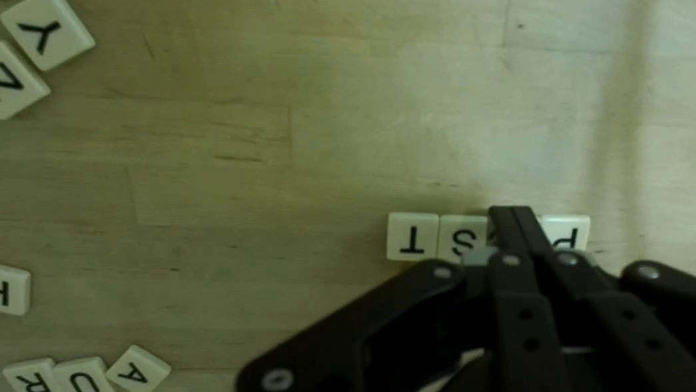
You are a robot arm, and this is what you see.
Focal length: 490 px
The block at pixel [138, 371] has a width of 1.9 centimetres.
